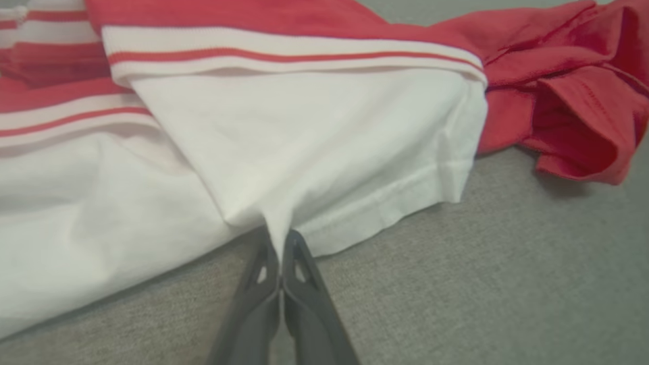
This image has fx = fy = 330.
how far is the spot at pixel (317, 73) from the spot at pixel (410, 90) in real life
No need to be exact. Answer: 0.04 meters.
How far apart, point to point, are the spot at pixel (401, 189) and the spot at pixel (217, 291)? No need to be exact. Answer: 0.08 meters.
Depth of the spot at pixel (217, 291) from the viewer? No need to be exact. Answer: 0.11 meters.
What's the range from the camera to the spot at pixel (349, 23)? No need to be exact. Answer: 0.15 meters.
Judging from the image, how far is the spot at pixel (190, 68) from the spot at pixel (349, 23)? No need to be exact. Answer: 0.08 meters.
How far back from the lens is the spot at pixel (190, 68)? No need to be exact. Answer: 0.11 meters.
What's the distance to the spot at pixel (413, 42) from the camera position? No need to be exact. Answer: 0.15 meters.
